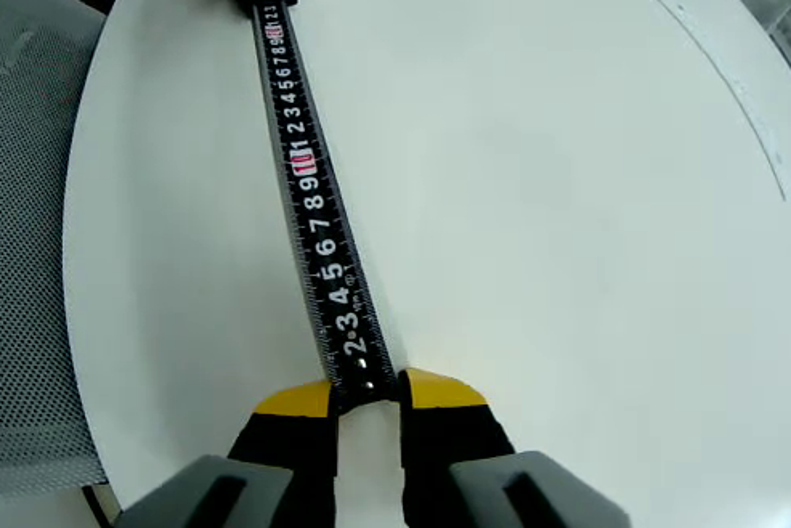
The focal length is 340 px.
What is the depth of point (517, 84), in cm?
16.9
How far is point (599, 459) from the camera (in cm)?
10.4
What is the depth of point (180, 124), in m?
0.17
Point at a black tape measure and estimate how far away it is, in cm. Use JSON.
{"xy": [347, 333], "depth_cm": 11.9}
